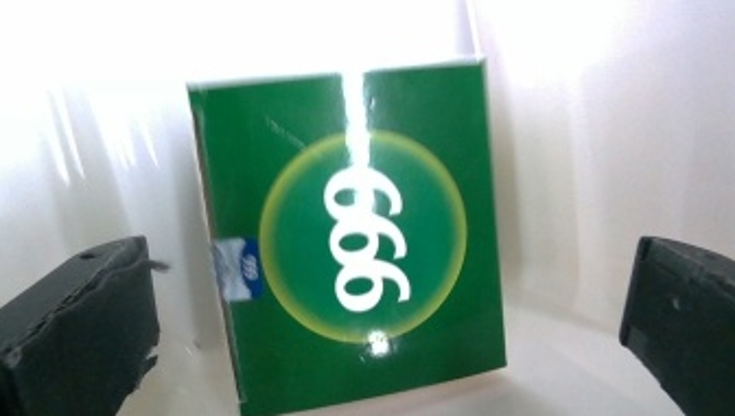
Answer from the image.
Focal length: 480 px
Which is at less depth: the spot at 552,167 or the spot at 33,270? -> the spot at 33,270
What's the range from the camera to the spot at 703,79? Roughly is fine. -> roughly 232 mm
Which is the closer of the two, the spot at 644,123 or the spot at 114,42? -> the spot at 114,42
